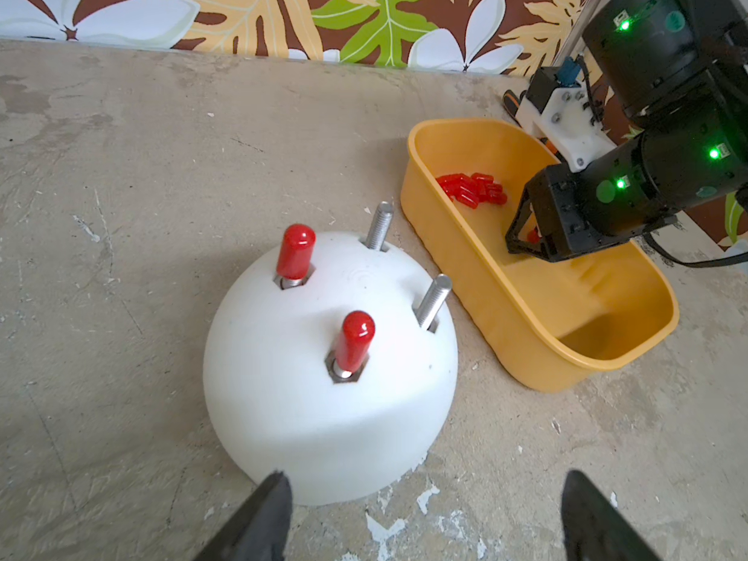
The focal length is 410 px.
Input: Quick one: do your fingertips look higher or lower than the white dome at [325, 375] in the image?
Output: lower
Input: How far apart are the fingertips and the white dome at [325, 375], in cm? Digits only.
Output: 6.3
